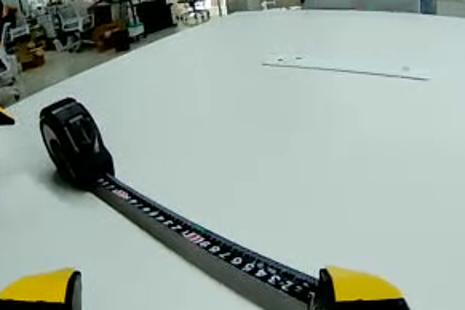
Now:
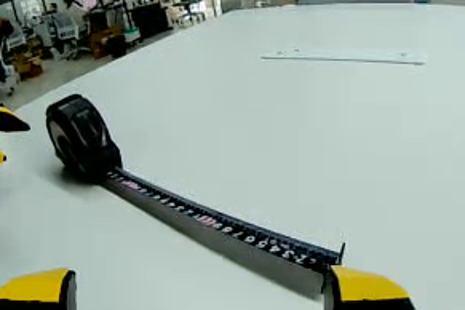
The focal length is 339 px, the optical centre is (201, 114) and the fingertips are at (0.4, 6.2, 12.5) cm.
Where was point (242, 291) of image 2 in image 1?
out of view
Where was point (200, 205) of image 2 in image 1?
[188, 221]
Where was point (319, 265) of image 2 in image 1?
[305, 293]
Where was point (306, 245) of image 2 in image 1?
[292, 271]
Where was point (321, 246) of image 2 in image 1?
[308, 274]
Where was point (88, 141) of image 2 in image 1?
[80, 147]
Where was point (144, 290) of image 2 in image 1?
[129, 305]
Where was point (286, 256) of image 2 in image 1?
[272, 282]
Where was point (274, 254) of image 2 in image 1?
[260, 279]
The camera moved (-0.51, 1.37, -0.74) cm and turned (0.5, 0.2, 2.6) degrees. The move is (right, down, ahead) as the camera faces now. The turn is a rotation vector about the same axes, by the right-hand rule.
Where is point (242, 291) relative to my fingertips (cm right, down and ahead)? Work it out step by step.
Match in image 1: out of view, so can't triangulate
Depth by eye ≈ 18.6 cm
Right of the camera ≈ 2.5 cm
Down from the camera ≈ 10.8 cm
Offset = (right, down, depth) - fingertips = (2.5, 10.8, 18.6) - (0.4, 6.2, 12.5) = (2.1, 4.6, 6.1) cm
Between the fingers? no
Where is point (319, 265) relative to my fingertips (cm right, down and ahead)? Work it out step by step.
Match in image 1: (305, 293)
Lens distortion: too large to triangulate
Depth by eye ≈ 17.3 cm
Right of the camera ≈ 6.8 cm
Down from the camera ≈ 8.7 cm
Offset = (right, down, depth) - fingertips = (6.8, 8.7, 17.3) - (0.4, 6.2, 12.5) = (6.4, 2.5, 4.8) cm
Between the fingers? no
